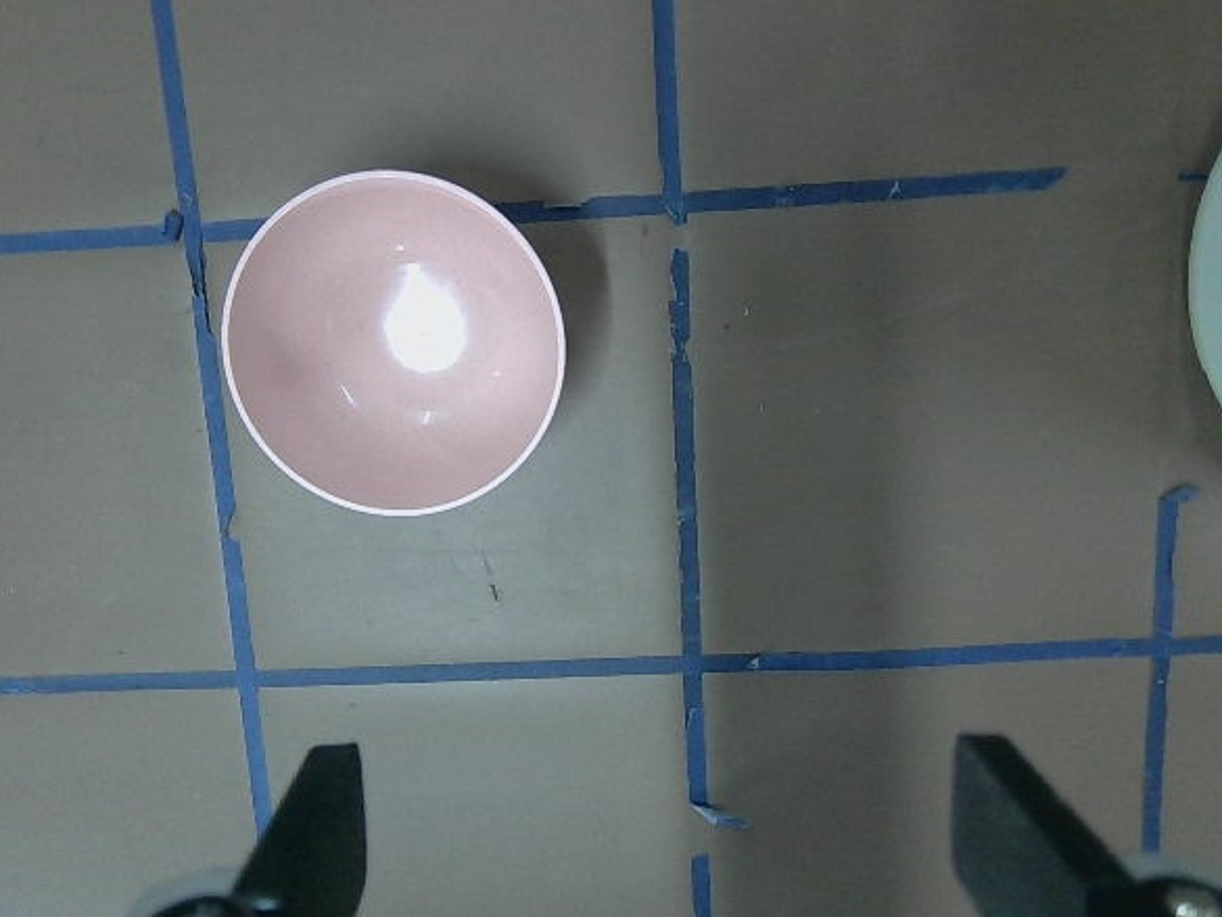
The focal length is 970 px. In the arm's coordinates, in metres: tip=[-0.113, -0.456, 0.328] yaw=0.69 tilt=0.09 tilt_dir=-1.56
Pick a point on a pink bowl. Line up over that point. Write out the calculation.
Pink bowl: pixel (395, 333)
Spot straight below the gripper: (636, 419)
Gap right in the image ≈ -0.120 m
Gap up in the image ≈ 0.045 m
Image right, in the arm's axes = (cos(yaw), sin(yaw)) = (cos(0.69), sin(0.69)) = (0.771, 0.637)
Image up, in the arm's axes = (-sin(yaw), cos(yaw)) = (-0.637, 0.771)
Move = gap right × image right + gap up × image up = -0.120 × (0.771, 0.637) + 0.045 × (-0.637, 0.771) = (-0.121, -0.042) m
New position = tip + move = (-0.113, -0.456) + (-0.121, -0.042) = (-0.234, -0.498) m
Length of the move = √((-0.121)² + (-0.042)²) = 0.128 m
Lined up to begin with (within 0.02 m)? 0.128 ≥ 0.02, so no
